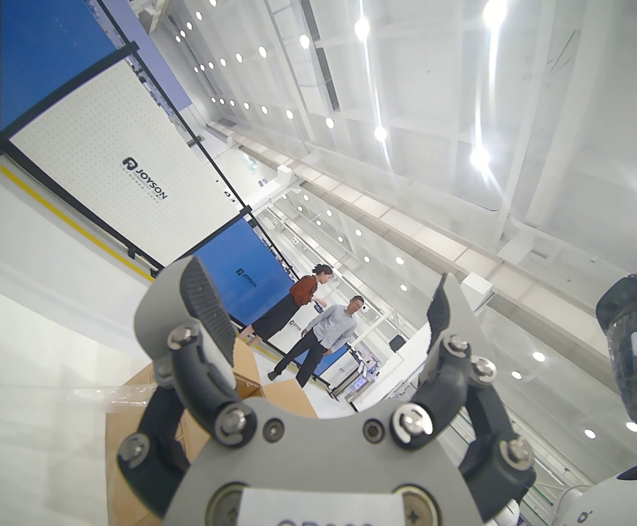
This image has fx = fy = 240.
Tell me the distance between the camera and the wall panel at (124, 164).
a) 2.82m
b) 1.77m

b

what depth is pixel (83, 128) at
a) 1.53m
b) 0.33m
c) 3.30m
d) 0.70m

a

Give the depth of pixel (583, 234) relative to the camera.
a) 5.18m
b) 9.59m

a

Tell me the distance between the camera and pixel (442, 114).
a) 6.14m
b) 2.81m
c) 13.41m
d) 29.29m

a

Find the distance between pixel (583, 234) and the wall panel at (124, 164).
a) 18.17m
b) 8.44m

b

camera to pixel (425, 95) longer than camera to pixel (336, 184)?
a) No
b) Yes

a

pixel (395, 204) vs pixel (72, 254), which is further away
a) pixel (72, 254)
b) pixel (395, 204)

b

